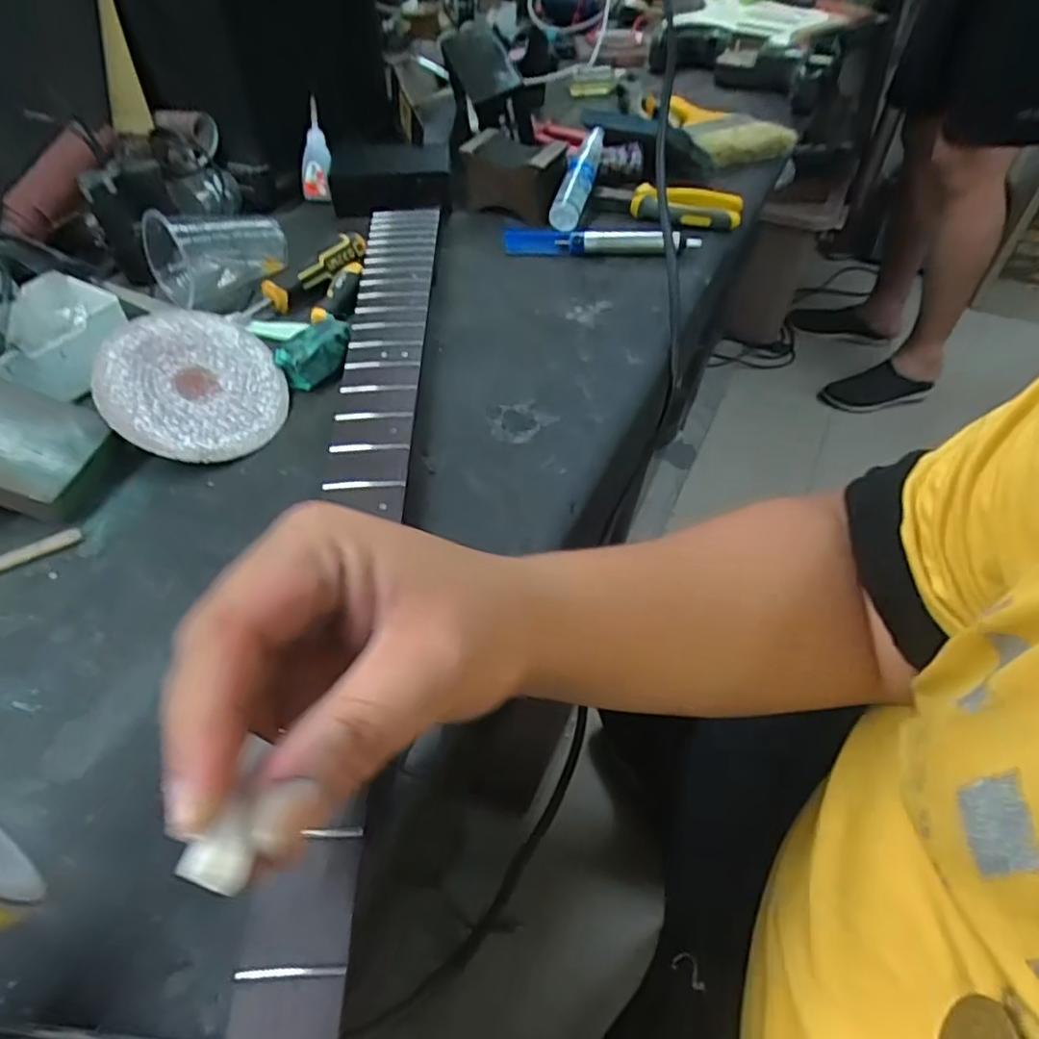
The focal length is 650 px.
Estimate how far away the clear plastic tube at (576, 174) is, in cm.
65.0
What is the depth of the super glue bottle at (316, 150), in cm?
66.9
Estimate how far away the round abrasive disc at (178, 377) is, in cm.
43.9
